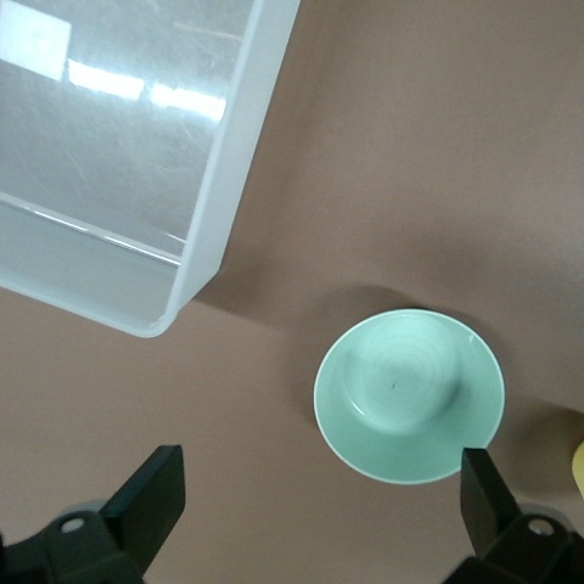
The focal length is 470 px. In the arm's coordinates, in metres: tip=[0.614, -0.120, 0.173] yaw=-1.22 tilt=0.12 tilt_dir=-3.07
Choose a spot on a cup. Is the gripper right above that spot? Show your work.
Cup: pixel (409, 392)
Where the gripper would land: (344, 339)
Error right in the image ≈ 0.046 m
Error up in the image ≈ -0.044 m
Image right, in the arm's axes = (cos(yaw), sin(yaw)) = (cos(-1.22), sin(-1.22)) = (0.344, -0.939)
Image up, in the arm's axes = (-sin(yaw), cos(yaw)) = (0.939, 0.344)
Move = error right × image right + error up × image up = 0.046 × (0.344, -0.939) + (-0.044) × (0.939, 0.344) = (-0.025, -0.058) m
New position = tip + move = (0.614, -0.120) + (-0.025, -0.058) = (0.589, -0.178) m
Distance to move = √((-0.025)² + (-0.058)²) = 0.063 m
Lined up (within 0.02 m)? 0.063 ≥ 0.02, so no
